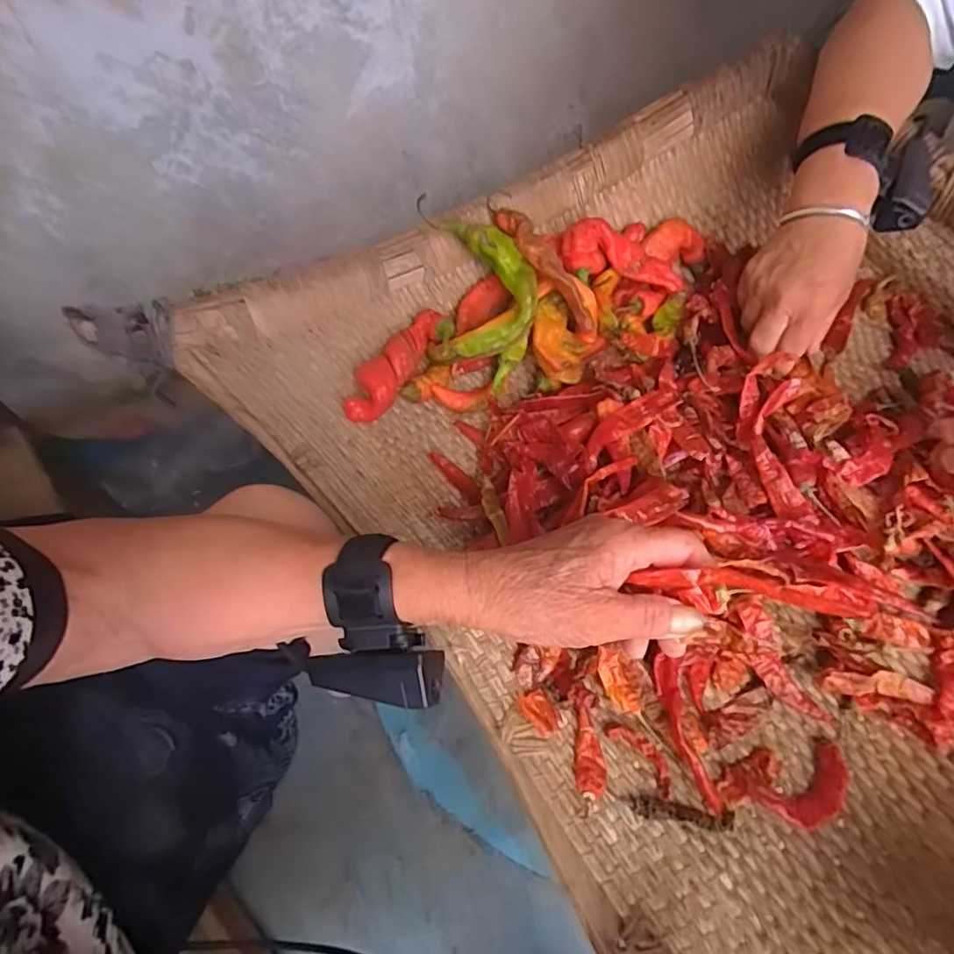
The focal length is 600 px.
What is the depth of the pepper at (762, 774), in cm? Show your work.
Edge pixels: (716, 783), (850, 783)
Actual size: about 7.9 cm
Apparent size = 850 - 716 = 134 px
Depth = focal length * actual size / apparent size = 600 * 7.9 / 134 = 35.4 cm
